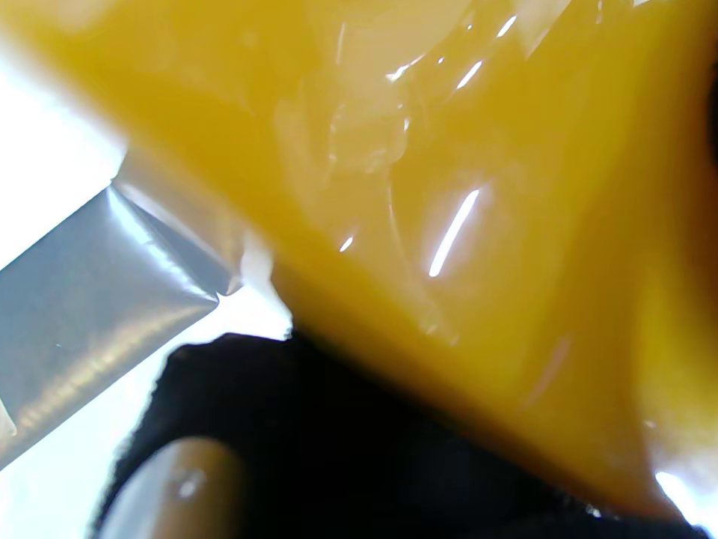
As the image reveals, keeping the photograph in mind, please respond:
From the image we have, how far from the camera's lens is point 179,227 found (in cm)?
49.1

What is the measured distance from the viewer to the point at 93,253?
497 mm

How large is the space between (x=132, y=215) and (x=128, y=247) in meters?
0.04

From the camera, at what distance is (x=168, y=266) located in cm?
50.0

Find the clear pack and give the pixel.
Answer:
[69,299]

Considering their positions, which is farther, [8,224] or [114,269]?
[114,269]

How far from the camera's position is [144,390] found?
50.1 centimetres

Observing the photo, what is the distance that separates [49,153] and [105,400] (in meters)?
0.29

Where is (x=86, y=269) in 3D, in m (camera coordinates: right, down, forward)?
(-0.311, 0.000, 0.497)

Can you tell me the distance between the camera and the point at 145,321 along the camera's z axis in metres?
0.50

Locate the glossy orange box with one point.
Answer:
(517,225)

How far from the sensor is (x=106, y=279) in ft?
1.63

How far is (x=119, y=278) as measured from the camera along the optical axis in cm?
49.8

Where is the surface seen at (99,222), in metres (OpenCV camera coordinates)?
(-0.296, -0.054, 0.497)

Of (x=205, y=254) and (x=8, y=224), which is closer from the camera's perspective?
(x=8, y=224)

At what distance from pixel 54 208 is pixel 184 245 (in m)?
0.12

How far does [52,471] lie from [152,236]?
0.967 ft

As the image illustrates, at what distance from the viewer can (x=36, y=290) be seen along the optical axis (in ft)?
1.62
